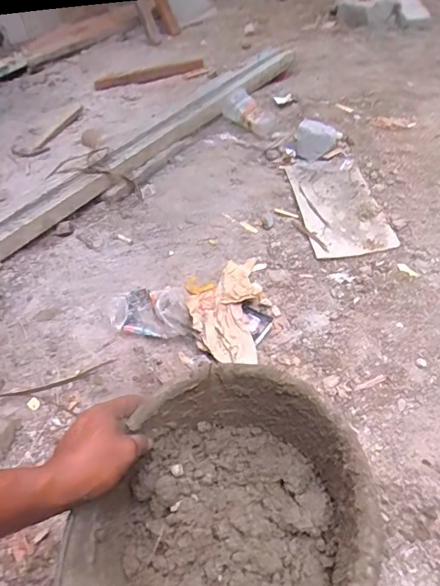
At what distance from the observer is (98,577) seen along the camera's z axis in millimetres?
438

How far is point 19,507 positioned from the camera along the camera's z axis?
385 millimetres

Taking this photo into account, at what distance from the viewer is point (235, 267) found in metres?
0.93

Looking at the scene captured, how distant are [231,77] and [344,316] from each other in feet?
4.01

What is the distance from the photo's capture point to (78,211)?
1160mm

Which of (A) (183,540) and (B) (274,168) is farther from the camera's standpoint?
(B) (274,168)

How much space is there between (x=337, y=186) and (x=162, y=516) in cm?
89.5

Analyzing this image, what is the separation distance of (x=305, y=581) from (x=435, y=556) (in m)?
0.22

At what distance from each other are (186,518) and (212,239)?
656 mm

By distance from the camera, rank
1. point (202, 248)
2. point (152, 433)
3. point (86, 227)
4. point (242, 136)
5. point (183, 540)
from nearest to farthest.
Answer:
point (183, 540) < point (152, 433) < point (202, 248) < point (86, 227) < point (242, 136)

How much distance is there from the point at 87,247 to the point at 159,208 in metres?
0.21

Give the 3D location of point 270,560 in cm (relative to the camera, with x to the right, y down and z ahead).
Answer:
(5.1, 26.9, 45.6)

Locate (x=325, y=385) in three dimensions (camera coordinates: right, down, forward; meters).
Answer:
(0.167, 0.146, 0.720)

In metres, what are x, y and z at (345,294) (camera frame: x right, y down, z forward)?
(0.243, 0.003, 0.875)

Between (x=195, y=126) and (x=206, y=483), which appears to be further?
(x=195, y=126)

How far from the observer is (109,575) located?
17.82 inches

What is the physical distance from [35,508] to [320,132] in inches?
45.21

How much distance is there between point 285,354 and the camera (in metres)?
0.78

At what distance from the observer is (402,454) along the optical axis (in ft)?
2.08

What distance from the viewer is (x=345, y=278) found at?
0.91 m

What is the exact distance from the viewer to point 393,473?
61.5 centimetres

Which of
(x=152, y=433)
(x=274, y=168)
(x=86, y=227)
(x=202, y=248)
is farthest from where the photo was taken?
(x=274, y=168)

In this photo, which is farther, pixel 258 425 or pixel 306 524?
pixel 258 425
